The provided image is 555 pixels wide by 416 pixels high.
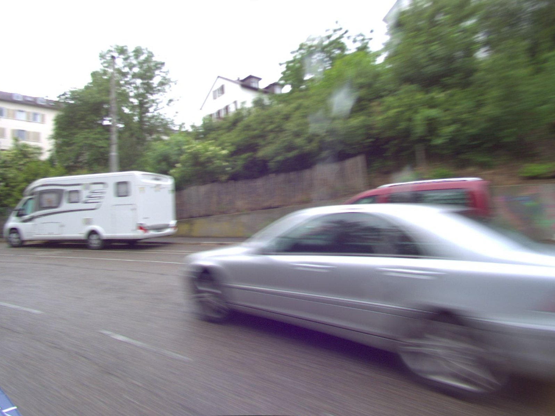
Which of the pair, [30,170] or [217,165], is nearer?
[217,165]

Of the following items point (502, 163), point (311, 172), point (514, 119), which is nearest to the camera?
point (514, 119)

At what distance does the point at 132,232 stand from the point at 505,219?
1154 centimetres

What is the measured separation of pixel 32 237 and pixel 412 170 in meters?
15.3

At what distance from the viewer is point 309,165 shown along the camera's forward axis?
15.6 metres

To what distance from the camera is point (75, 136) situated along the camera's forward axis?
116ft

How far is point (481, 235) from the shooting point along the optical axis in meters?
2.59

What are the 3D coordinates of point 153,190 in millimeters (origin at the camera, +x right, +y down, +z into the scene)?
(-4639, -630, 12618)

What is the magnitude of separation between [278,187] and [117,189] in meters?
8.28

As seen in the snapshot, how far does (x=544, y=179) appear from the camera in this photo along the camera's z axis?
10653 mm

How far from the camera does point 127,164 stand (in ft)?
81.0

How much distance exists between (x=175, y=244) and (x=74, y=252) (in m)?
3.82

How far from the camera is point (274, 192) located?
15.7 meters

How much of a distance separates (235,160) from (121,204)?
7.47 metres

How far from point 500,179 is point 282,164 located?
8335 millimetres

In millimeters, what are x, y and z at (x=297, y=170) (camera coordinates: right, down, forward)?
(903, -1702, 16049)

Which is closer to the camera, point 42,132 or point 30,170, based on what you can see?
point 30,170

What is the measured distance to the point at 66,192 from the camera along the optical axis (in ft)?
41.4

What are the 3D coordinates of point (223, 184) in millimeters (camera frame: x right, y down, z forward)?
(-3143, -1308, 19681)

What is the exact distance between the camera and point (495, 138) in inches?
483

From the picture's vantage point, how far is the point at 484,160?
11929 millimetres

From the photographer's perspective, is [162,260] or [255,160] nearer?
[162,260]

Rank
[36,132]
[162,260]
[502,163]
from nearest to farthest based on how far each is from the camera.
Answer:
1. [162,260]
2. [502,163]
3. [36,132]
